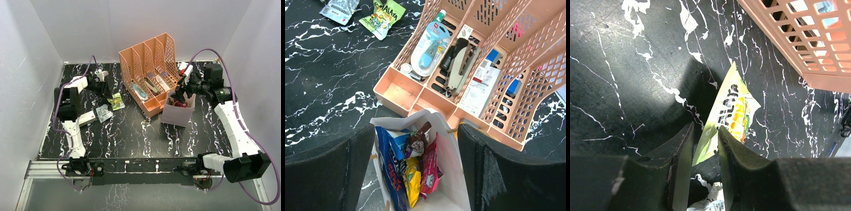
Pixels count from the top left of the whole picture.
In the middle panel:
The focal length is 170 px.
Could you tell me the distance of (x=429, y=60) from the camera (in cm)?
41.7

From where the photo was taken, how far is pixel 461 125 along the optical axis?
13.9 centimetres

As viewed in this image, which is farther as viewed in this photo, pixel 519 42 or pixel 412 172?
pixel 519 42

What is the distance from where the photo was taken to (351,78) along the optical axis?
42.2 centimetres

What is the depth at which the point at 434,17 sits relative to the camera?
1.584 ft

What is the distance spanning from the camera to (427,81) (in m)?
0.356

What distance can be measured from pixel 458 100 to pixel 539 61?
280 mm

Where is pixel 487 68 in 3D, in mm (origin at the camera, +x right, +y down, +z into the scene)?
(165, -101, 456)

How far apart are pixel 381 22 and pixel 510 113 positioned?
422mm

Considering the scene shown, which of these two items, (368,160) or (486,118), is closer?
(368,160)

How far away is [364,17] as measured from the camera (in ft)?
1.524

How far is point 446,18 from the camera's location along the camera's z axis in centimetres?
49.9

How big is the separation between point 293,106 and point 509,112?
531mm

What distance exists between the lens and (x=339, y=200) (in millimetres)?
83

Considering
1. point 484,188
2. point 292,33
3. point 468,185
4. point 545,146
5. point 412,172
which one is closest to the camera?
point 484,188

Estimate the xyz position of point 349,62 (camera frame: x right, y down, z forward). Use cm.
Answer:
(-19.1, -11.1, 43.1)

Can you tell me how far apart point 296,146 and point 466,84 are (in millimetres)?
395
